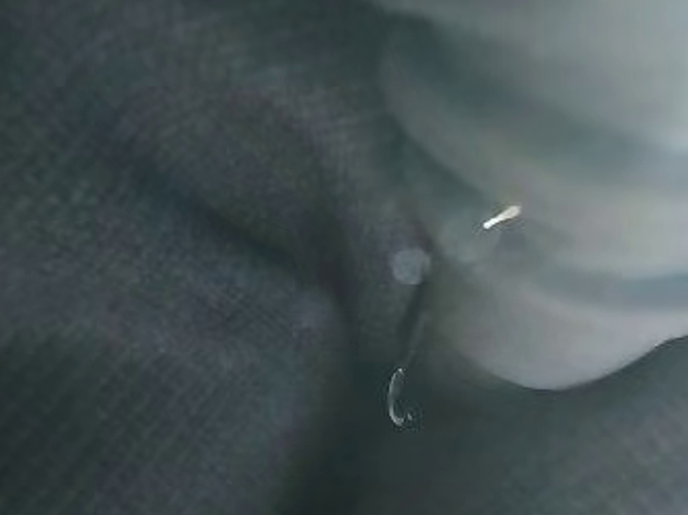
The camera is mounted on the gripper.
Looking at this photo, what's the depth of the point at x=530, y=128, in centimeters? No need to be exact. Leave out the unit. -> 8
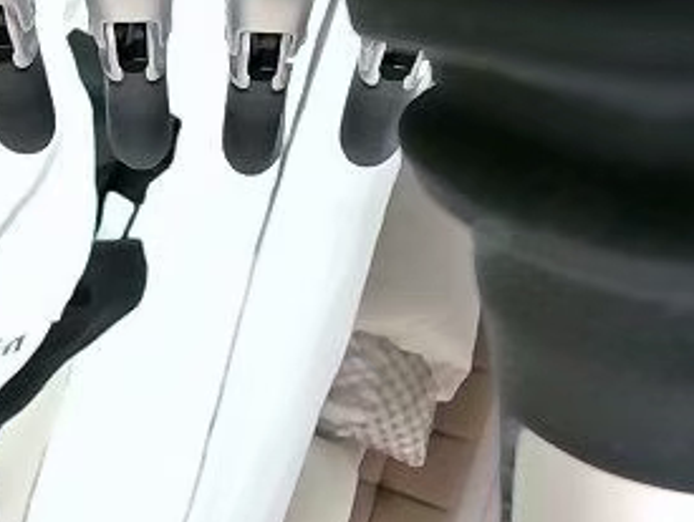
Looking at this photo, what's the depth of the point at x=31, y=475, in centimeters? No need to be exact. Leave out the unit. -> 63
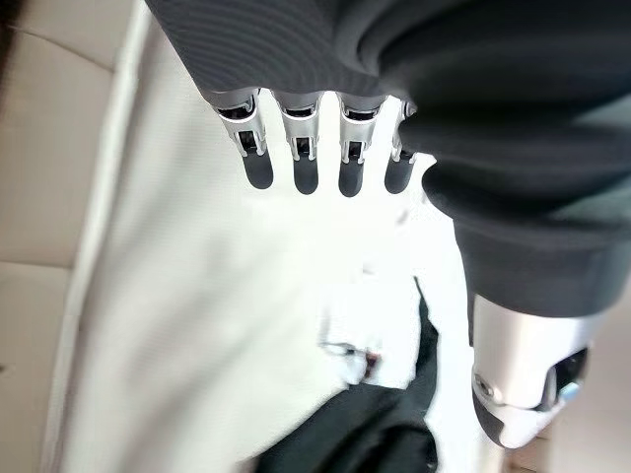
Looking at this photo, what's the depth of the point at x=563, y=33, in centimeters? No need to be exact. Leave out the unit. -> 4
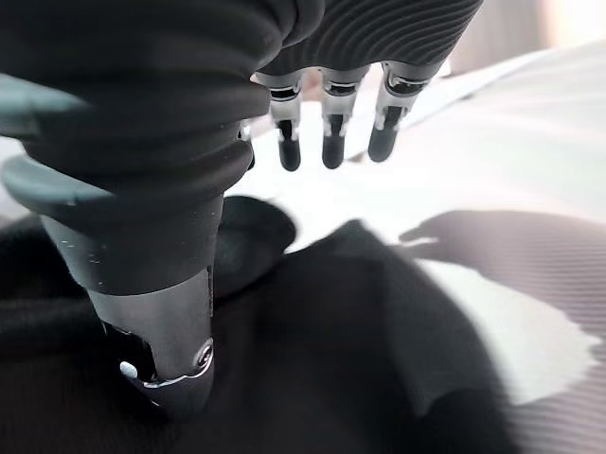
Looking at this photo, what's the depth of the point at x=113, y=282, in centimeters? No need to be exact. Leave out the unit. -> 7
